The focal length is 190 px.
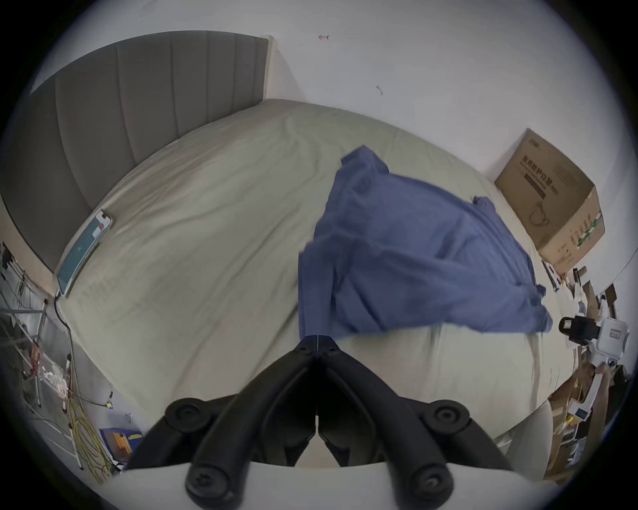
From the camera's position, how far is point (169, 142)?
13.99 inches

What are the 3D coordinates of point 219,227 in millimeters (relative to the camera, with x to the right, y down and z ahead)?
(-129, -36, 220)

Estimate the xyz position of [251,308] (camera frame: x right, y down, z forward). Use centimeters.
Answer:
(-6.6, 5.1, 17.0)

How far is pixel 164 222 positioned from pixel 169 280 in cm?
10.3

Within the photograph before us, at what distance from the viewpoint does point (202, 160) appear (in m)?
0.309

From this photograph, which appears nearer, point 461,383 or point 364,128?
point 461,383

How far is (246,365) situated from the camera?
0.138m

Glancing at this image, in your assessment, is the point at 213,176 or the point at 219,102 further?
the point at 219,102

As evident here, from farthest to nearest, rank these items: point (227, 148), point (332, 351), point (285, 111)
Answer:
point (285, 111)
point (227, 148)
point (332, 351)

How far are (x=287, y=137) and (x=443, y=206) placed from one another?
409 mm

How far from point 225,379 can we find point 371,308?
0.494 feet

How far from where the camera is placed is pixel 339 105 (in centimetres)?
77.4

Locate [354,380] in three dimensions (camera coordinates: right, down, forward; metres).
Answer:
(0.014, 0.051, 0.065)

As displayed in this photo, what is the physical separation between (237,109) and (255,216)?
0.690 meters

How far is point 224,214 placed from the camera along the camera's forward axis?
0.770ft

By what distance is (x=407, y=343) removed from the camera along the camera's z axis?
175mm

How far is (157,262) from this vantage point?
0.173 meters

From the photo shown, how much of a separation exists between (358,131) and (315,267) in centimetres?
57.8

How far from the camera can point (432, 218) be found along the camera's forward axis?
315mm

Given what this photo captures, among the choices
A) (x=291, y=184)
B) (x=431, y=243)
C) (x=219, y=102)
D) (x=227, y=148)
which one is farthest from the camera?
(x=219, y=102)

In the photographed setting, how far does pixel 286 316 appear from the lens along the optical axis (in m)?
0.172

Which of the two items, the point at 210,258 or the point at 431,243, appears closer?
the point at 210,258

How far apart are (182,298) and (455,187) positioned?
0.703 meters
